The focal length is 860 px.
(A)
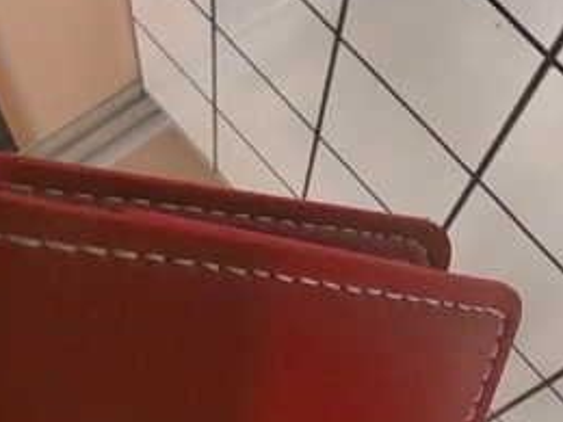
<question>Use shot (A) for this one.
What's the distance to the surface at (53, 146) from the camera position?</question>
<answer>79 centimetres</answer>
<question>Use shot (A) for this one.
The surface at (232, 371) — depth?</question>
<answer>8 centimetres</answer>
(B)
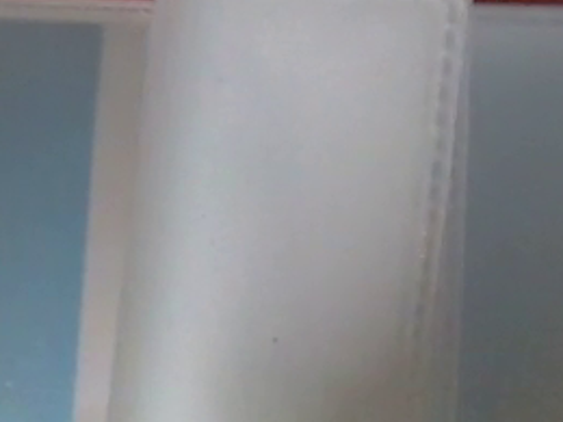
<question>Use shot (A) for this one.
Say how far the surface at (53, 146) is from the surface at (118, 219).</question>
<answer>74 centimetres</answer>
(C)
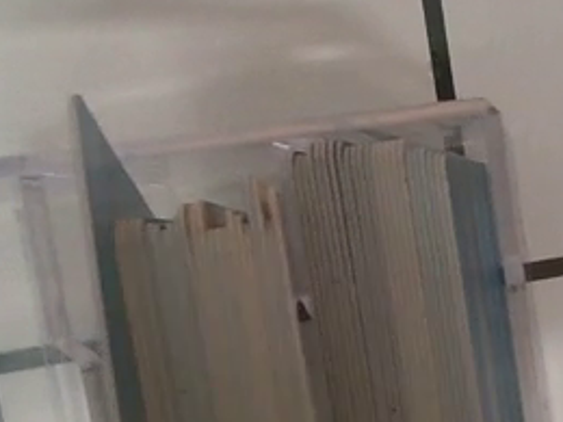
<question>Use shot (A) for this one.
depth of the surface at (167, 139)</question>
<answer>83 centimetres</answer>
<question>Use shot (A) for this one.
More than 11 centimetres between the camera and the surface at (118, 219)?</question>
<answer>nope</answer>
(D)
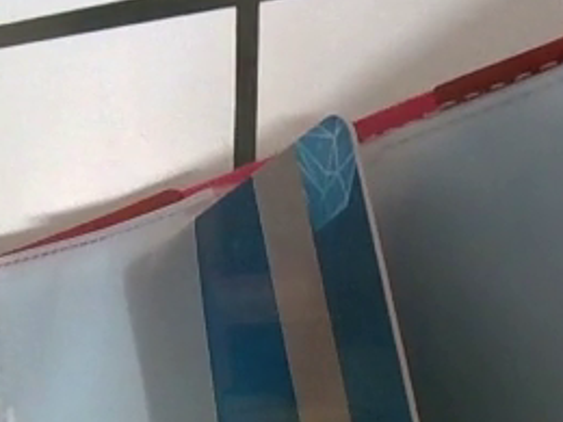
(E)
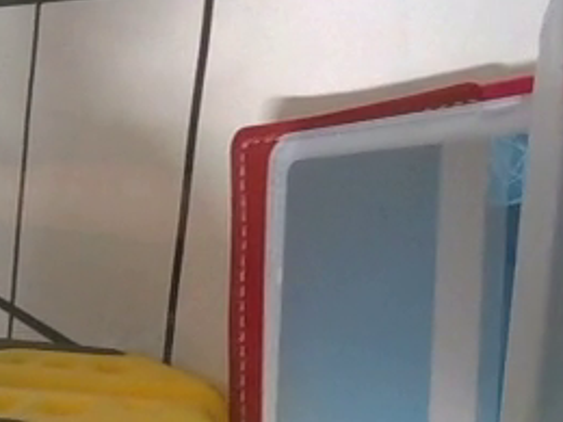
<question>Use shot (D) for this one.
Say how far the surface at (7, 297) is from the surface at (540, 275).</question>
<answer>9 centimetres</answer>
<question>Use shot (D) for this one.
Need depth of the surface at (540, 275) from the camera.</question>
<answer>9 centimetres</answer>
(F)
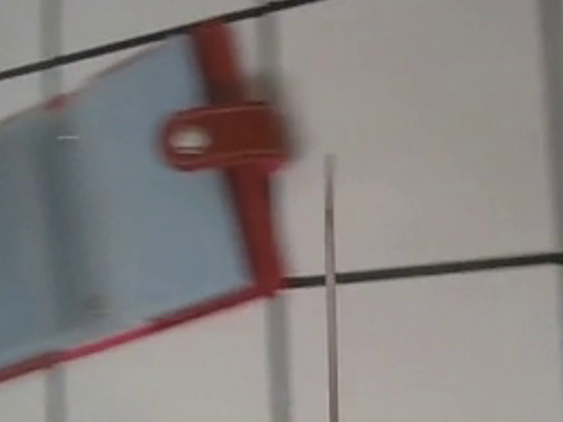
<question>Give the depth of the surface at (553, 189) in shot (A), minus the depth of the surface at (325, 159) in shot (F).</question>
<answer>7 centimetres</answer>
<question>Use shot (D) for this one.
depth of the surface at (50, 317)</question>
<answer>13 centimetres</answer>
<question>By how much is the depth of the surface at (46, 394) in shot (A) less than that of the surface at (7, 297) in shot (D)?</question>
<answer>7 centimetres</answer>
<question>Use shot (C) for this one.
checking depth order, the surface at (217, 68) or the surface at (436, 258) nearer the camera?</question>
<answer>the surface at (436, 258)</answer>
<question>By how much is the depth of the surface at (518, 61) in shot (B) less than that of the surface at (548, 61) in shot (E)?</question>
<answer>2 centimetres</answer>
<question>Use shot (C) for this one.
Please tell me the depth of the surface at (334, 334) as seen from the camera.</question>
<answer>10 centimetres</answer>
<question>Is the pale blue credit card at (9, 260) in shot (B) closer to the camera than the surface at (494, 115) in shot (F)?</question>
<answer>yep</answer>
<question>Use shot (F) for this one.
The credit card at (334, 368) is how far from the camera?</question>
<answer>28 centimetres</answer>
